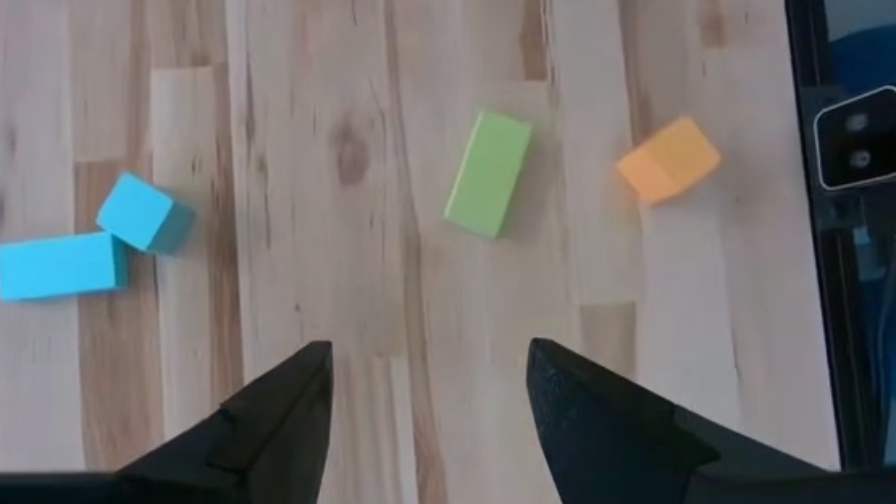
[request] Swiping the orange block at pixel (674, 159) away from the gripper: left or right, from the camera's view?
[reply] right
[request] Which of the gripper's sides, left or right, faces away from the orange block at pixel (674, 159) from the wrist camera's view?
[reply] left
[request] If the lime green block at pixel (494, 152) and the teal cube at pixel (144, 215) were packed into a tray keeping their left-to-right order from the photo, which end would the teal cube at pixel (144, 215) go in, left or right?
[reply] left
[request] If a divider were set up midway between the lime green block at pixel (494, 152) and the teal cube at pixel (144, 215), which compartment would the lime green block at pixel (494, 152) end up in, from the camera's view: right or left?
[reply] right
